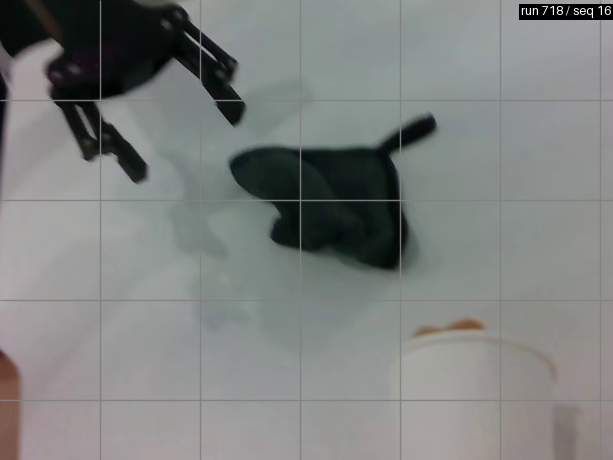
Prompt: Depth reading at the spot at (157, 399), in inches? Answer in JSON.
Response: {"estimate_in": 14.4}

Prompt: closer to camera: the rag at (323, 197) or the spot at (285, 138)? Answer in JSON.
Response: {"estimate": "rag at (323, 197)"}

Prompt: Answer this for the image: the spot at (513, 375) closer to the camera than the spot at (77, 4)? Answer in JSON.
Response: {"estimate": true}

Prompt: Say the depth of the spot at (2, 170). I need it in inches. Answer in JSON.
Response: {"estimate_in": 21.9}

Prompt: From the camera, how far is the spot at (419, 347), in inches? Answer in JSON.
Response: {"estimate_in": 10.6}

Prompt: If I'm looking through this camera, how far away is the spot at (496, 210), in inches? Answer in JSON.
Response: {"estimate_in": 15.7}

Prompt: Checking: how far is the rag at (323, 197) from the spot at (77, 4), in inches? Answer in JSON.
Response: {"estimate_in": 6.7}

